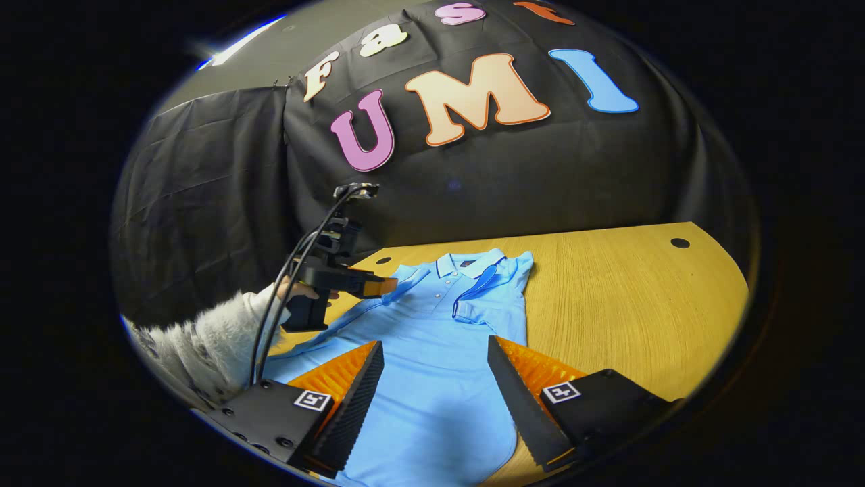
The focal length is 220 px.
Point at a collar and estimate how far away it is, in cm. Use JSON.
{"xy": [484, 259], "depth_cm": 49.0}
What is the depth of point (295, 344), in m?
0.324
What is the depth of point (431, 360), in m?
0.250
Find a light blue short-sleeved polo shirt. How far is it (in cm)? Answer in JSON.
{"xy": [446, 387], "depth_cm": 20.1}
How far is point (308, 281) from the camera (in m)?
0.228
